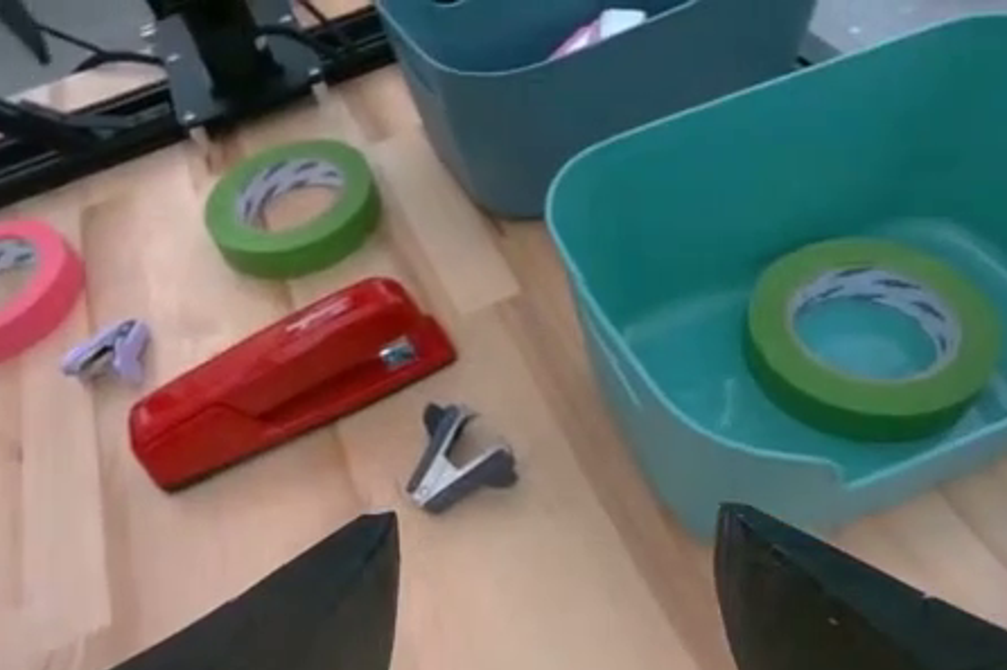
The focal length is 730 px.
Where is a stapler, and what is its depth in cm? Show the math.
Pixel: (357, 346)
Edge pixels: (137, 452), (423, 313)
Span in pixels = √((423 − 137)² + (452 − 313)²) = 318 px
Physical span ≈ 16.8 cm
Distance = focal length × physical span ÷ span in pixels = 730 × 16.8 ÷ 318 = 38.6 cm
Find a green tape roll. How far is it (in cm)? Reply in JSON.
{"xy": [874, 271], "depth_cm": 39.9}
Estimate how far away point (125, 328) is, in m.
0.471
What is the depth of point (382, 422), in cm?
41.6
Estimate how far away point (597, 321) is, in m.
0.284
